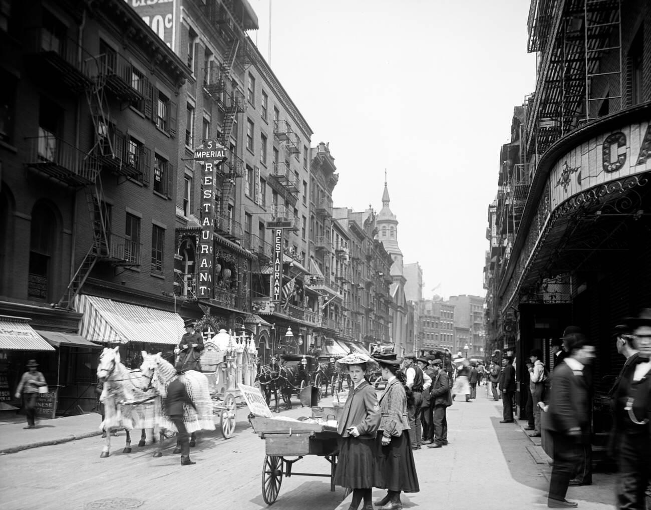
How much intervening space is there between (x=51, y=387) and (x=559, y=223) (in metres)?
16.0

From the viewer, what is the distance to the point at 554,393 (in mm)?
7320

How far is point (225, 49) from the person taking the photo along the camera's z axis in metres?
37.0

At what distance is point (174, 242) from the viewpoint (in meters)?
29.8

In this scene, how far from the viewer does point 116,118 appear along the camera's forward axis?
986 inches

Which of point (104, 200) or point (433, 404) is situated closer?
point (433, 404)

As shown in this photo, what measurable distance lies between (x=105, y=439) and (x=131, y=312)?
34.8ft

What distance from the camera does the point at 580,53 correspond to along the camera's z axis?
14672mm

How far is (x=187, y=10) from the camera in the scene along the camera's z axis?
3238 centimetres

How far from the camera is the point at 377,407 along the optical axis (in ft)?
26.6

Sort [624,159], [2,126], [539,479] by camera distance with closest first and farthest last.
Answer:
1. [624,159]
2. [539,479]
3. [2,126]

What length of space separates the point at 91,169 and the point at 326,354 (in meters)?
33.0

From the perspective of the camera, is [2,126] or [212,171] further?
[212,171]

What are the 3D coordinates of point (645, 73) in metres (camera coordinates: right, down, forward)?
(5.23, -2.96, 11.07)

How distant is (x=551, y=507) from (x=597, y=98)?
845cm

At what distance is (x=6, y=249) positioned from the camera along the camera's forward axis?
19156 millimetres

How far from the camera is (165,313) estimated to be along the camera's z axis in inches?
1101

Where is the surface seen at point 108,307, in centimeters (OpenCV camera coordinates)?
(-744, 180, 2330)

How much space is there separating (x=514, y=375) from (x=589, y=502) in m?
13.0

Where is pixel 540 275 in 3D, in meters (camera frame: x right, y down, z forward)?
(4.89, 0.47, 15.48)

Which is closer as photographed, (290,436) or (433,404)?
(290,436)

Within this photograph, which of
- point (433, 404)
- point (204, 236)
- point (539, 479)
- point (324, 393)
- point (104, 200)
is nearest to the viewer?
point (539, 479)

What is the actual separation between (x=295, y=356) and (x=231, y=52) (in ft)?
61.8
